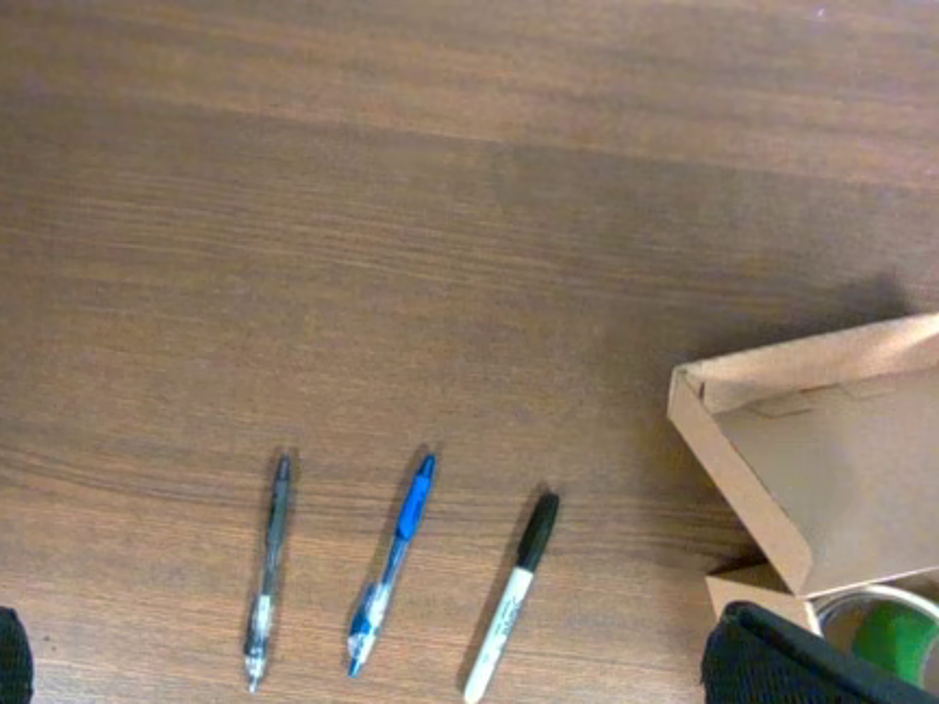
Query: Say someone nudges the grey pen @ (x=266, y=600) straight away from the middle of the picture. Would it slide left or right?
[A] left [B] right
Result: [A] left
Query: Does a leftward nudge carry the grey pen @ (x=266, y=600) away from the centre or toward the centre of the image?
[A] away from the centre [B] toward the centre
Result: [A] away from the centre
